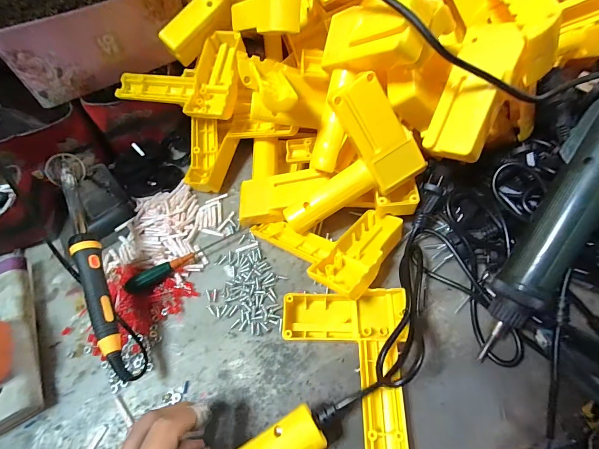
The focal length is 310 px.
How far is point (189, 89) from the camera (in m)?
0.367
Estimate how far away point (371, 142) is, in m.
0.288
